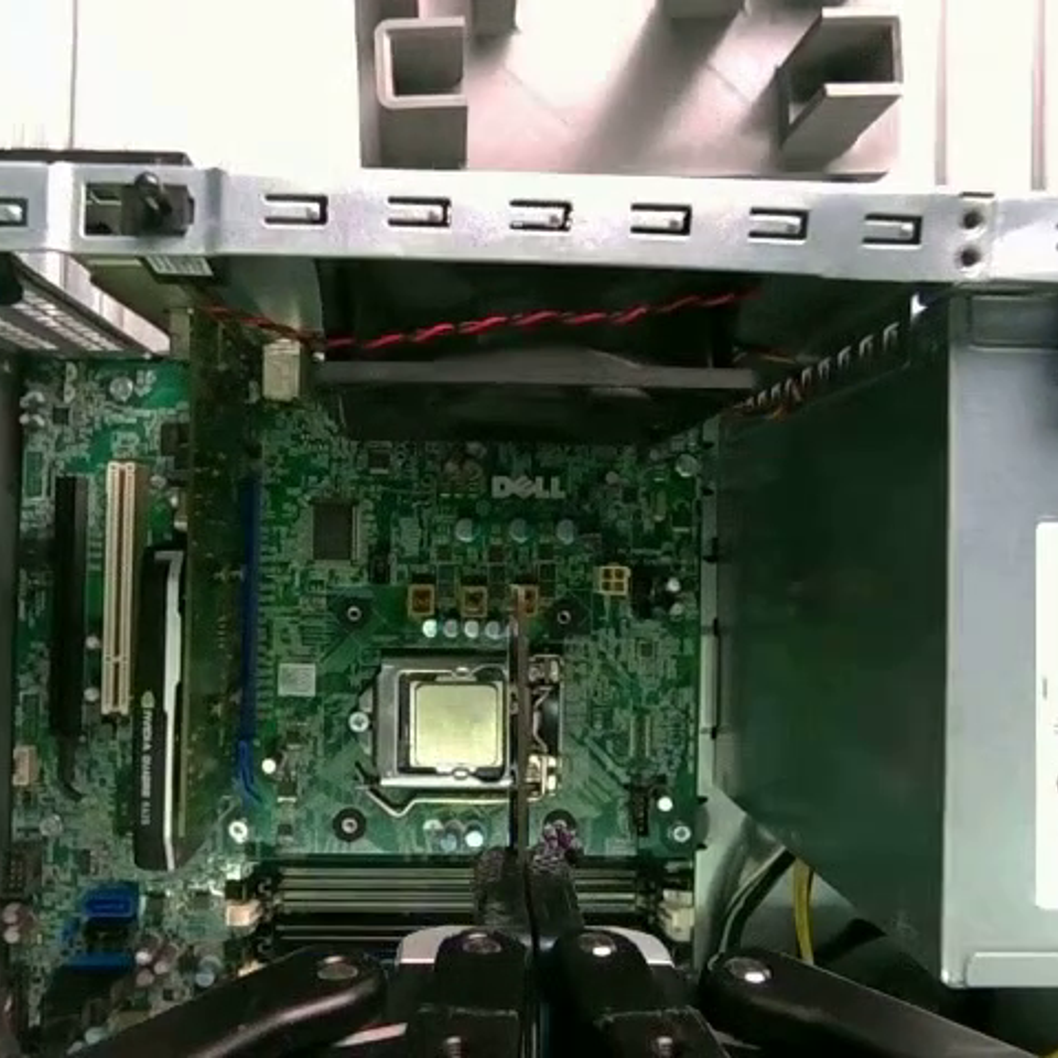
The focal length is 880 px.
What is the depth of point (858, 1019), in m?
0.10
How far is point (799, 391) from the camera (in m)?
0.25
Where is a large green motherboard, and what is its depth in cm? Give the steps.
Location: (353, 571)
Edge pixels: (19, 666), (697, 692)
Span in the image = sqrt((697 - 19)^2 + (692 - 666)^2) = 678 px
Physical span ≈ 24.2 cm
Distance from the camera = focal length * physical span / span in the image = 880 * 24.2 / 678 = 31.4 cm
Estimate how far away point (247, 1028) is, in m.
0.09
